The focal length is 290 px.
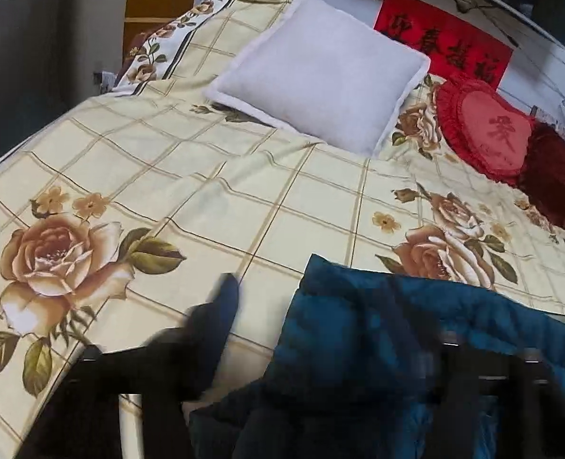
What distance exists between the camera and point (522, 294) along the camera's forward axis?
0.344m

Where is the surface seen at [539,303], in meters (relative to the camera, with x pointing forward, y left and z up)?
(0.333, -0.415, -0.131)

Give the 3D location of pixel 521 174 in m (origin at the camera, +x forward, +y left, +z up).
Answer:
(0.719, -0.781, 0.173)

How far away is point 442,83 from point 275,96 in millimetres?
602

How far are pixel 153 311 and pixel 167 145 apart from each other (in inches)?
11.33

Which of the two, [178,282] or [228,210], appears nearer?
[178,282]

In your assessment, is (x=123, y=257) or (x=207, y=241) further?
(x=207, y=241)

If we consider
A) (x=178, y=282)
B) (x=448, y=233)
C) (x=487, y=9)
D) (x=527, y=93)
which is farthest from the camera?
(x=527, y=93)

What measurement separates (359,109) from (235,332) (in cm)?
50.0

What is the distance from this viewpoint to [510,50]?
626 mm

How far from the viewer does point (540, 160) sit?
71.4 cm

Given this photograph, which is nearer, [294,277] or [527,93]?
[294,277]

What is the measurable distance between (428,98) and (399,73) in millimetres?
256

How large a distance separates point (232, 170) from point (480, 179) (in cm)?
70.9

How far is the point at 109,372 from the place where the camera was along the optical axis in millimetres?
70

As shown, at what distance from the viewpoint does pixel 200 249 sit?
310mm

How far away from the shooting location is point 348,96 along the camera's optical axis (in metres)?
0.551

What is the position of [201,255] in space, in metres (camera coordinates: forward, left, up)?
(0.305, 0.087, -0.028)

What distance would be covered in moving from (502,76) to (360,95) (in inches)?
25.91

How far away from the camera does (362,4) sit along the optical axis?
699 mm

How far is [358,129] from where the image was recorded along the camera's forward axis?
0.565 metres

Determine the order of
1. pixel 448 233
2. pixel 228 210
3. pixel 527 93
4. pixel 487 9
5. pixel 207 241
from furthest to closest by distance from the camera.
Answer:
pixel 527 93
pixel 487 9
pixel 448 233
pixel 228 210
pixel 207 241

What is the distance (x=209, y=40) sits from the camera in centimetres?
62.1
